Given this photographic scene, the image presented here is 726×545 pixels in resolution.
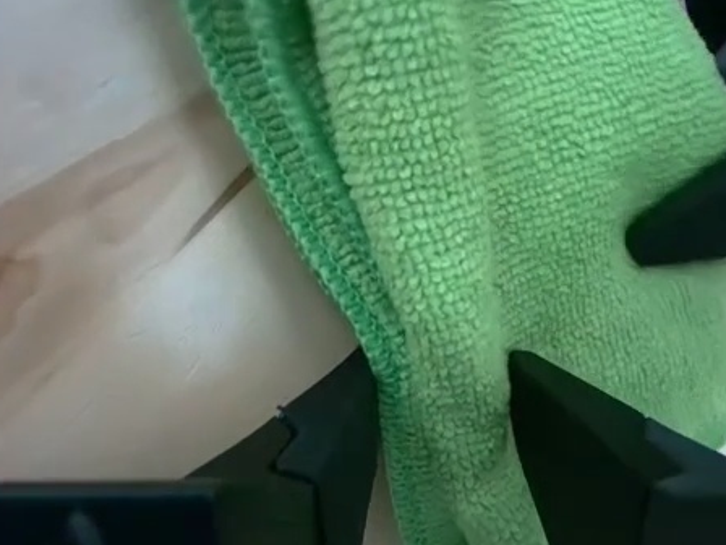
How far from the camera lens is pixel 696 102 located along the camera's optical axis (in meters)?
0.10

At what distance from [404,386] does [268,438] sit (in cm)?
3.2

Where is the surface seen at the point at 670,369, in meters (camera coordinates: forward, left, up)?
(0.119, -0.073, -0.023)

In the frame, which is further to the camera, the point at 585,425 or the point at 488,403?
the point at 488,403

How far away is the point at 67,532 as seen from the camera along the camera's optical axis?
0.119ft

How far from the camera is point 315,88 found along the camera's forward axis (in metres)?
0.09

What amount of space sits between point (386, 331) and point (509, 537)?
0.05 m

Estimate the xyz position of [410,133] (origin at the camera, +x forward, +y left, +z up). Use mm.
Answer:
(83, -8, 22)

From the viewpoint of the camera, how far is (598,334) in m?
0.11

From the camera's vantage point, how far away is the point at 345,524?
0.243 feet

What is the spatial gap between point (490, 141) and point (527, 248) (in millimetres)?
23

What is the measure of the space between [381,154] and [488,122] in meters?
0.03

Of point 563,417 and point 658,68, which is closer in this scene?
point 563,417

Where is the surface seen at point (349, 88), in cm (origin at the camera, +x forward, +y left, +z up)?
(8.1, 0.2, 2.8)

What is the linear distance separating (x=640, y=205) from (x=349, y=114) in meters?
0.07

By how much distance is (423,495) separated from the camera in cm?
10.0

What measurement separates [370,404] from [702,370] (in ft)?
0.29

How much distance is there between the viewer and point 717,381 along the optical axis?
12.4 cm

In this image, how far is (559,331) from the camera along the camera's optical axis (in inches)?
4.31

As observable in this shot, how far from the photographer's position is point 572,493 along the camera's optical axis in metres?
0.07
